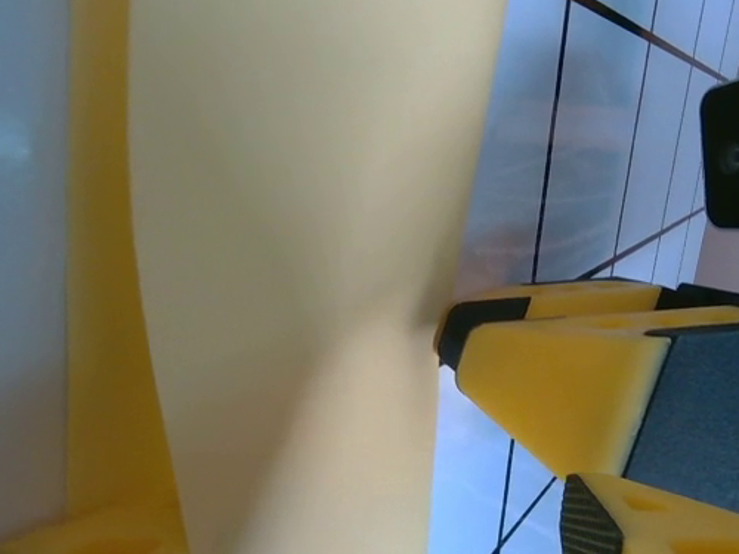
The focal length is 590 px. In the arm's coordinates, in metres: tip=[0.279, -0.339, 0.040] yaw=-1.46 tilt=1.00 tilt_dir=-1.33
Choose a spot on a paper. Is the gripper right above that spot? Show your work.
Paper: pixel (312, 64)
Going straight down, the gripper lands at: (287, 440)
Gap right in the picture ≈ 0.012 m
Gap up in the picture ≈ 0.066 m
Picture right, in the arm's axes = (cos(yaw), sin(yaw)) = (cos(-1.46), sin(-1.46)) = (0.111, -0.994)
Picture up, in the arm's axes = (-sin(yaw), cos(yaw)) = (0.994, 0.111)
Move = gap right × picture right + gap up × picture up = 0.012 × (0.111, -0.994) + 0.066 × (0.994, 0.111) = (0.067, -0.005) m
Target = tip + move = (0.279, -0.339) + (0.067, -0.005) = (0.346, -0.344) m
Length of the move = √(0.067² + (-0.005)²) = 0.067 m
Lined up (within 0.02 m)? 0.067 ≥ 0.02, so no
